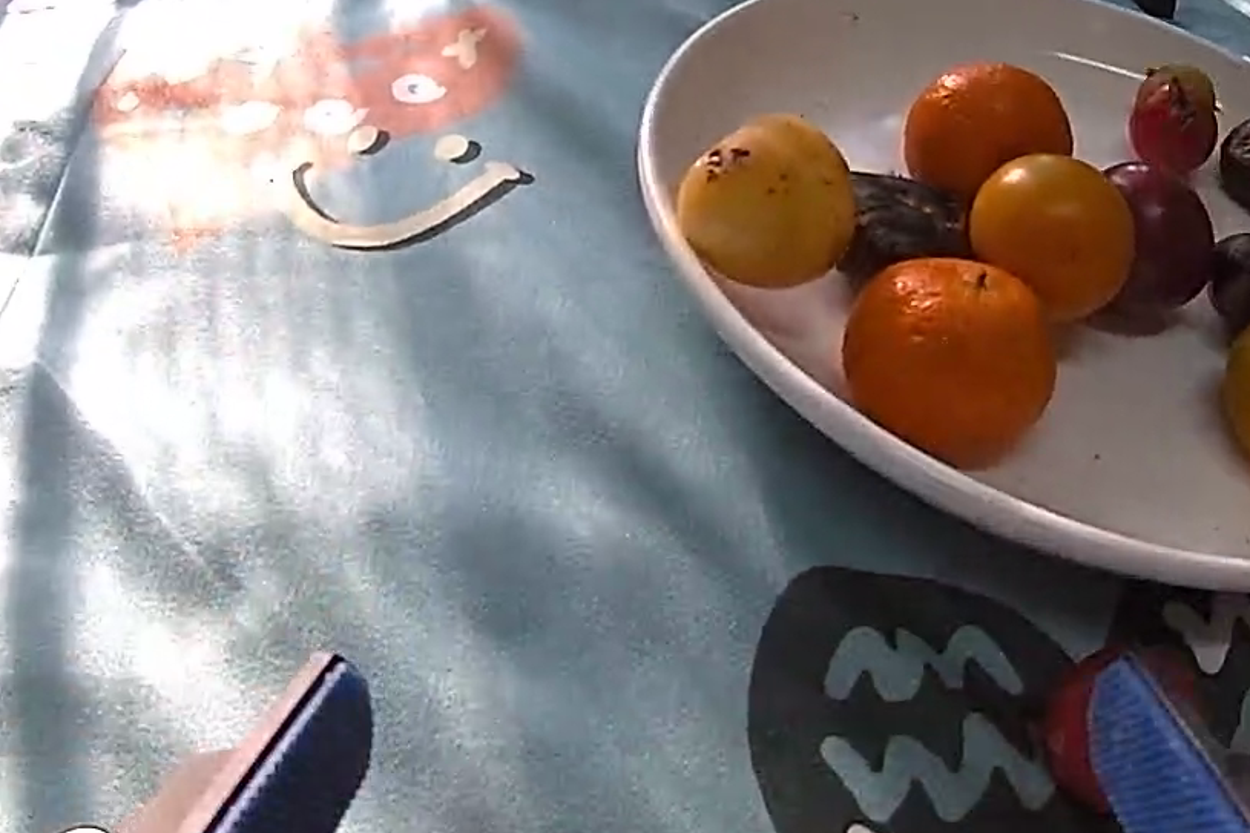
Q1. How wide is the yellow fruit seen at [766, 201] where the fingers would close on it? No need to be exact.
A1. approx. 36 mm

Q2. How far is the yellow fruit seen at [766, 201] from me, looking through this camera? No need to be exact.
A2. approx. 188 mm

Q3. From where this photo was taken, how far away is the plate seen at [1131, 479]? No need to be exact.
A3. approx. 199 mm

